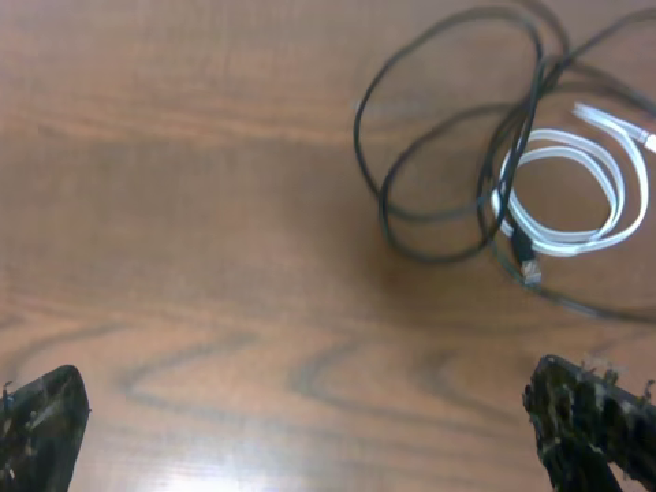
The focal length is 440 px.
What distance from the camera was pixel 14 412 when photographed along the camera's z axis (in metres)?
0.07

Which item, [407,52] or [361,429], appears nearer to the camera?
[361,429]

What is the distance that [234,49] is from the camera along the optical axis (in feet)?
1.48

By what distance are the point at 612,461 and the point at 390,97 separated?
39.8 centimetres

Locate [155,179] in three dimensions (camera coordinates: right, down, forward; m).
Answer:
(-0.159, -0.061, 0.396)

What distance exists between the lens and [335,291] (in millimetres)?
361

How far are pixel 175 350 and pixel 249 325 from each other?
6.1cm

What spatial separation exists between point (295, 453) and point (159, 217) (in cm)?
22.4

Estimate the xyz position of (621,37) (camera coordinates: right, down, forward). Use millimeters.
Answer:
(291, -208, 459)

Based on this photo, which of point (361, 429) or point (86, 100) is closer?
point (361, 429)

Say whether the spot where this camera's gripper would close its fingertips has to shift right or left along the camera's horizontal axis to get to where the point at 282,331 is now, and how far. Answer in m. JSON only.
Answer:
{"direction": "left", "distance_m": 0.030}

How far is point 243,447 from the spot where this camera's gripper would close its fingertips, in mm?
257

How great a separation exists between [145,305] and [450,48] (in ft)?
1.25

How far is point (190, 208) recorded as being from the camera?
386 millimetres

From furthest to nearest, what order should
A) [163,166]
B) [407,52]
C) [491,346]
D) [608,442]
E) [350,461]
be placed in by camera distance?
[407,52] > [163,166] > [491,346] > [350,461] > [608,442]

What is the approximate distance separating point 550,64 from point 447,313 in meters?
0.28

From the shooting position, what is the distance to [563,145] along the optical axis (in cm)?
41.2

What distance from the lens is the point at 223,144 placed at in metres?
0.41

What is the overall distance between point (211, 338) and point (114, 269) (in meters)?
0.11

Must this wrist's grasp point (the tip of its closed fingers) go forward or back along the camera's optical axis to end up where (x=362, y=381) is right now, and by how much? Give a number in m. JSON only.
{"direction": "forward", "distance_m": 0.242}

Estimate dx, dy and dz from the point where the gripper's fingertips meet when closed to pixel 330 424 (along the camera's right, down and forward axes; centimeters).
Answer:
(0.8, 9.6, 23.1)

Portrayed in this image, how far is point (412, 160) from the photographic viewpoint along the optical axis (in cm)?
40.6

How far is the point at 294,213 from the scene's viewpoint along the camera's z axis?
38.5cm

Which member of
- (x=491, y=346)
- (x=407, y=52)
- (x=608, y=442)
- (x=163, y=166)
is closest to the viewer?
(x=608, y=442)

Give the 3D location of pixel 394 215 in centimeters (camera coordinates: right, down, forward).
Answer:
(5.6, -2.6, 38.6)

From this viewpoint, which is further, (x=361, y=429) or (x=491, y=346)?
(x=491, y=346)

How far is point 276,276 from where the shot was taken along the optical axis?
0.36 meters
